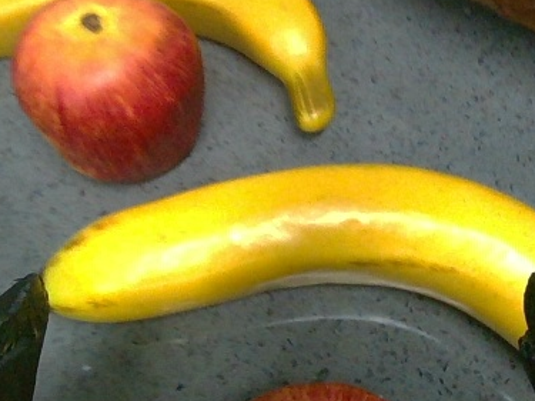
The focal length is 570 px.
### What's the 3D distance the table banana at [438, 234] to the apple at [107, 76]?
About 4.6 in, straight-line.

